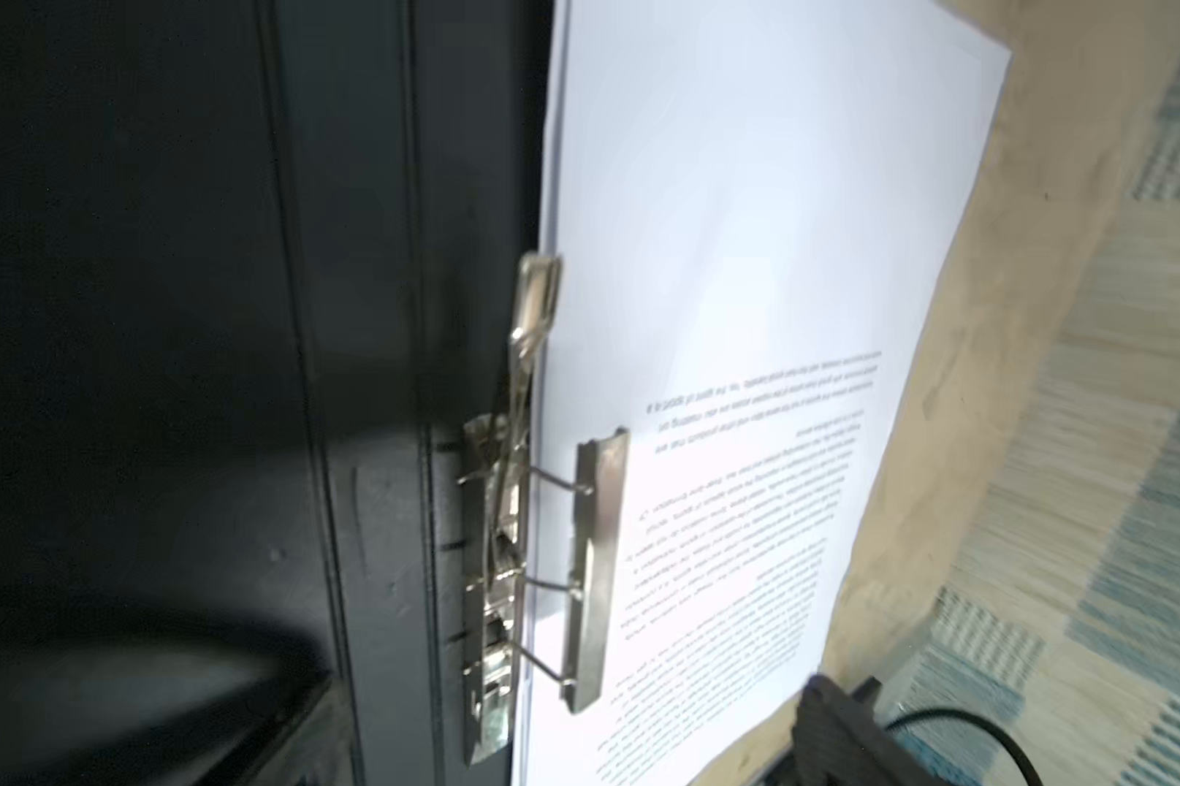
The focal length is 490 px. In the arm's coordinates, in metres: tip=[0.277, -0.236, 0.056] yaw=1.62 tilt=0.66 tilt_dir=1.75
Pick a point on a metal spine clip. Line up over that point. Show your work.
Metal spine clip: at (505, 578)
Going straight down, the gripper lands at: (481, 590)
Offset right in the picture: about 0.006 m
Offset up in the picture: about 0.001 m
Picture right, in the arm's axes = (cos(yaw), sin(yaw)) = (cos(1.62), sin(1.62)) = (-0.049, 0.999)
Picture up, in the arm's axes = (-sin(yaw), cos(yaw)) = (-0.999, -0.049)
Move = offset right * picture right + offset up * picture up = 0.006 * (-0.049, 0.999) + 0.001 * (-0.999, -0.049) = (-0.001, 0.006) m
New position = tip + move = (0.277, -0.236) + (-0.001, 0.006) = (0.276, -0.230) m
Length of the move = sqrt((-0.001)^2 + 0.006^2) = 0.006 m
Lined up before moving (within 0.02 m)? 0.006 < 0.02, so yes
